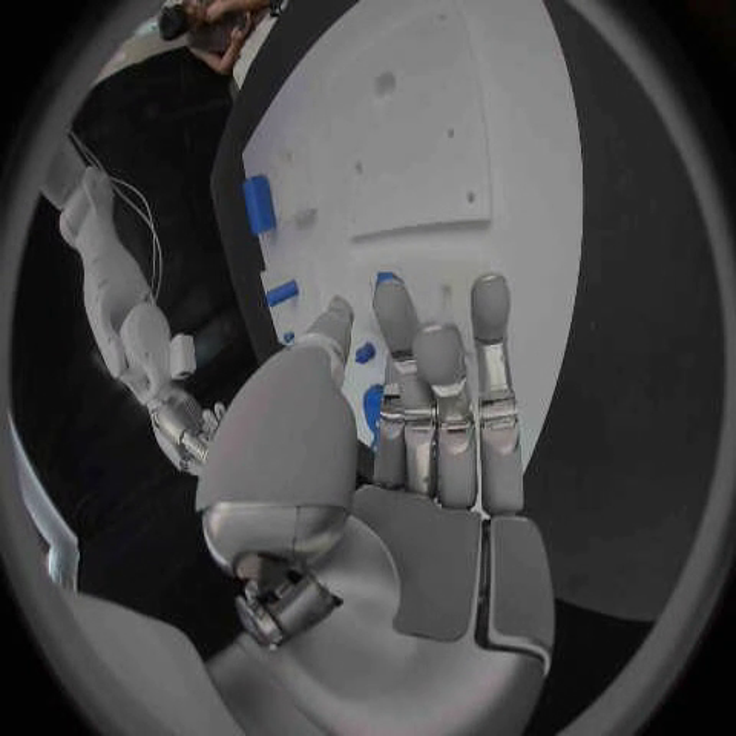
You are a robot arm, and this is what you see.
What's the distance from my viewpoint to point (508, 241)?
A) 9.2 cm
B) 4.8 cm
A)
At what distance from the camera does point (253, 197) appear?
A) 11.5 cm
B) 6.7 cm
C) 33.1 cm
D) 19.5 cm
D)
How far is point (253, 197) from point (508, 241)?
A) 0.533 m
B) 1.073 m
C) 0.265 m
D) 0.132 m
C)
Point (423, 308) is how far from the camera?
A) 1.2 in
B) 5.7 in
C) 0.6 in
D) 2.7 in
B)
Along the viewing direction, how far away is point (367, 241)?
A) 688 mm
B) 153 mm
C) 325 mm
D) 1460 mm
B)
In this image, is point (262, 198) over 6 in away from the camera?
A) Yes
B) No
A)
